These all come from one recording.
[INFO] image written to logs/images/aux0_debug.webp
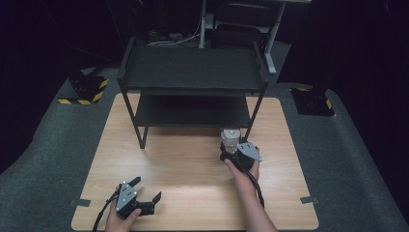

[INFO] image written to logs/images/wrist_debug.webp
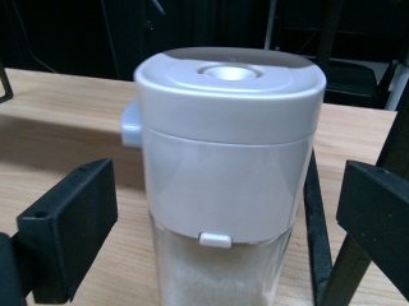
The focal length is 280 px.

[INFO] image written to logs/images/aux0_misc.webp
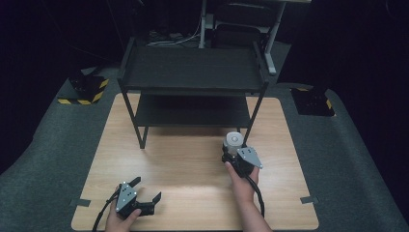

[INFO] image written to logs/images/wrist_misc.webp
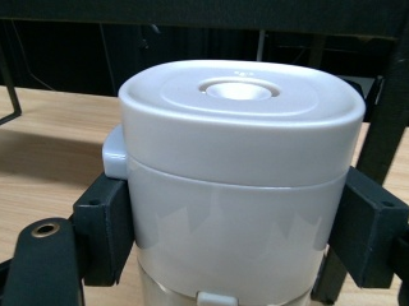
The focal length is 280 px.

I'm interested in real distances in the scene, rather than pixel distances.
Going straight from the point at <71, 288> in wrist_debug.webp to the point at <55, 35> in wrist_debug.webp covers 145.0 centimetres.
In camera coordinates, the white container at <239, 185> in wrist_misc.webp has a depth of 6.0 centimetres.
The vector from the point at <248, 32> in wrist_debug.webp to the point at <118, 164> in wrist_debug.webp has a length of 180.9 centimetres.
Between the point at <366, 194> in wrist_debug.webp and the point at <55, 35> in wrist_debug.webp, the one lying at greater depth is the point at <55, 35> in wrist_debug.webp.
